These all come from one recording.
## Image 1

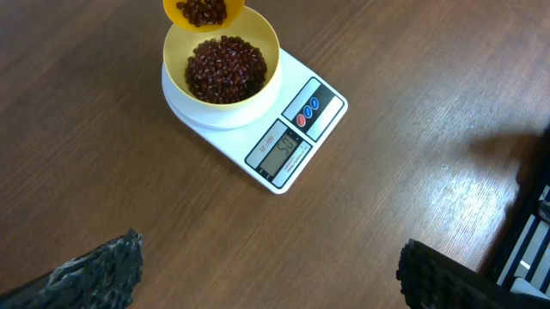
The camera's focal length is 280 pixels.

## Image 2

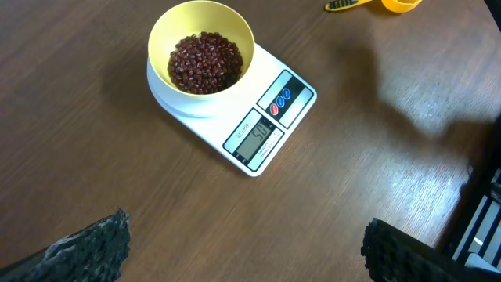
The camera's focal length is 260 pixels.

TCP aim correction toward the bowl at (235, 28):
2.0 cm left and 5.9 cm up
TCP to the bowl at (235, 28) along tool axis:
27.4 cm
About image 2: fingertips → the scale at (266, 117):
25.6 cm
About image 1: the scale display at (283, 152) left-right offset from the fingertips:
0.9 cm right
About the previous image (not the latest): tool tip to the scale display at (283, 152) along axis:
23.4 cm
